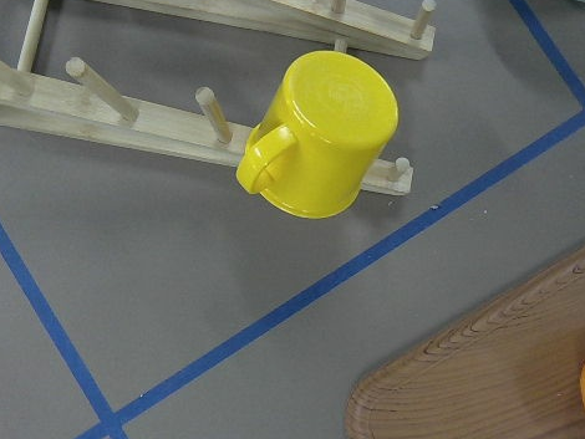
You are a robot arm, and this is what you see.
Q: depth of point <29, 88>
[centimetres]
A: 32.9
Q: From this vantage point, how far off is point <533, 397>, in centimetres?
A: 37.8
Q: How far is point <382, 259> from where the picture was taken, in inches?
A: 15.8
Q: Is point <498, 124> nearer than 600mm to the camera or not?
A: Yes
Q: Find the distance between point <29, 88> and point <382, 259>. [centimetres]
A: 24.5
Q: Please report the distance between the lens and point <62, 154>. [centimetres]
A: 41.0
